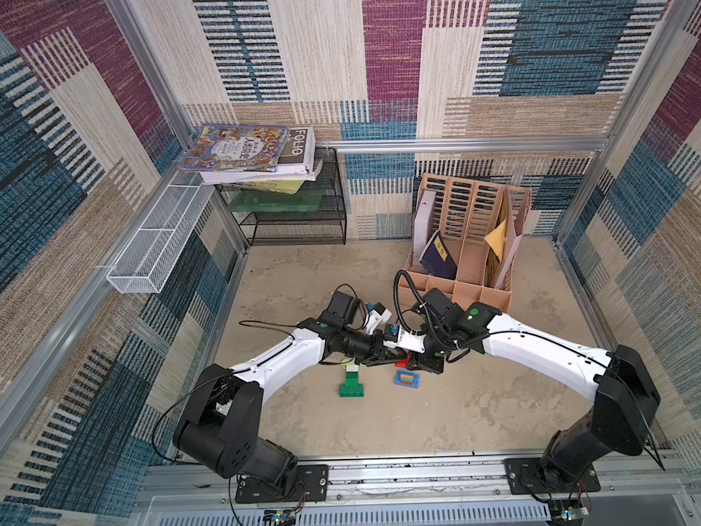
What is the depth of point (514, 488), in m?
0.74
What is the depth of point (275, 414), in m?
0.85
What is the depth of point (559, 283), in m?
1.12
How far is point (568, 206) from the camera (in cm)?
116.2
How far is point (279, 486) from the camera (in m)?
0.65
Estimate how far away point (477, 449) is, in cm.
79.9
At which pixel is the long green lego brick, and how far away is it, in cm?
(345, 391), 86.5 cm
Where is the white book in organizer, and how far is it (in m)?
(425, 217), 0.997 m
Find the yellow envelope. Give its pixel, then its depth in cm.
(496, 239), 87.9 cm
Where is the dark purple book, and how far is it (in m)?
(437, 258), 1.043 m
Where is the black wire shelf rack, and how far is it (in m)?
(268, 216), 1.169 m
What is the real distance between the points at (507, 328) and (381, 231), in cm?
76.0
